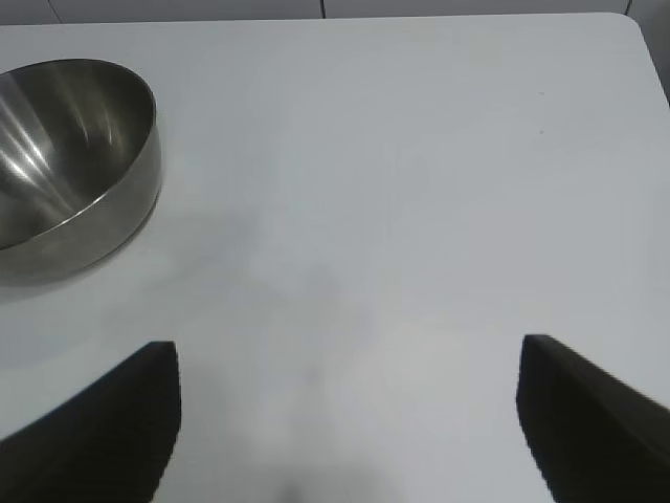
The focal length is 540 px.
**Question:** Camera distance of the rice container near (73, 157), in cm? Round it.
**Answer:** 46 centimeters

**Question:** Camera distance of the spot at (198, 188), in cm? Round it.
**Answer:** 44 centimeters

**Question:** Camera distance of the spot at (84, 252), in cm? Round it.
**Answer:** 36 centimeters

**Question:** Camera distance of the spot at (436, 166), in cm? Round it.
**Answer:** 45 centimeters

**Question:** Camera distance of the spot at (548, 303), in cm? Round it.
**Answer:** 36 centimeters

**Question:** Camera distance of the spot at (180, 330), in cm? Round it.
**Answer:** 35 centimeters

